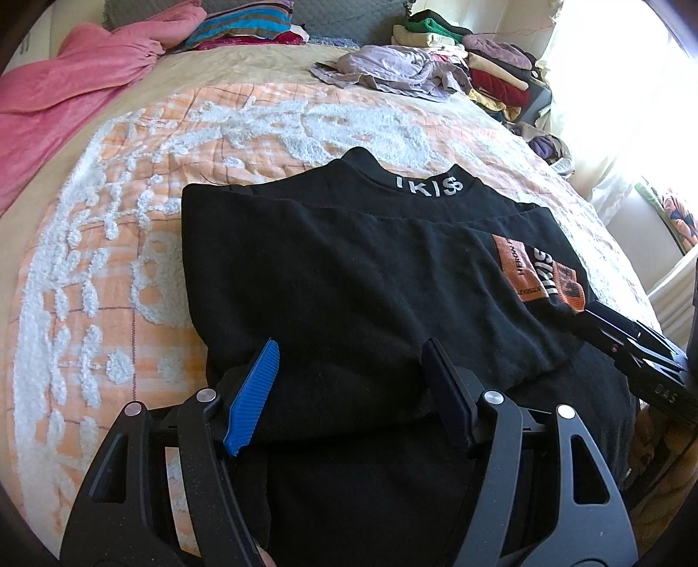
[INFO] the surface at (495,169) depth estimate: 370 mm
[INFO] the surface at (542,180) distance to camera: 427 mm
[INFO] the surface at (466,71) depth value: 1142 mm
